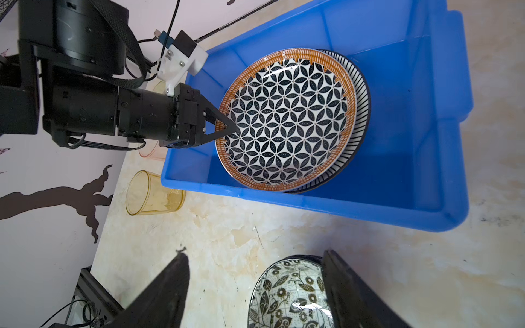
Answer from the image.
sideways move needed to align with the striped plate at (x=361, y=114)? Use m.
0.123 m to the right

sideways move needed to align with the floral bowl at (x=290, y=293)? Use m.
0.041 m to the right

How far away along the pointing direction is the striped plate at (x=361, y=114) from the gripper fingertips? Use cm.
approximately 14.2 cm

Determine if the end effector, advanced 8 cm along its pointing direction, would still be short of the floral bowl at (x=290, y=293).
no

